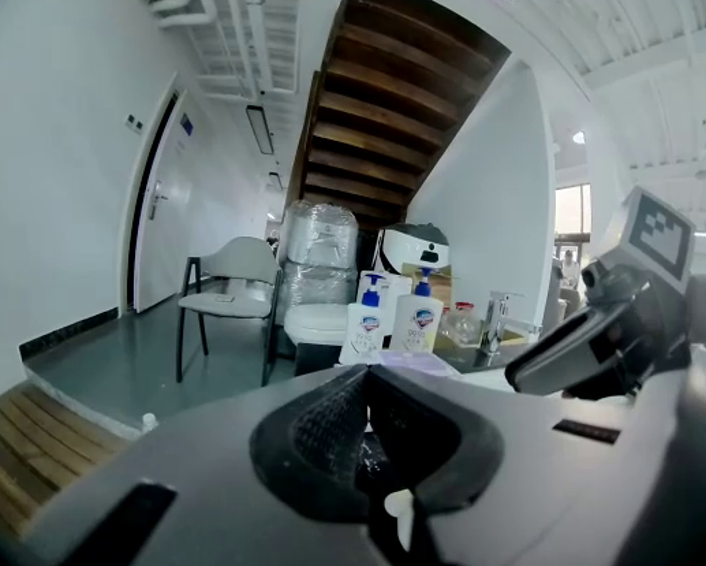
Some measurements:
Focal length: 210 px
1. What's the distance from my viewpoint to the spot at 413,349? In meters, please.
0.37
2. Which is further off, the spot at 508,152 or the spot at 464,142?
spot at 464,142
3. From the camera, how far is the spot at 400,238? In meters, please.
1.46
4. How far off is the spot at 266,248 from whoever took this picture? In meters, please.
1.25
5. The spot at 320,234 and the spot at 464,142: distance? In meters, please.
1.54
6. Camera-to-spot at 320,234 range? In meters, please.
1.34
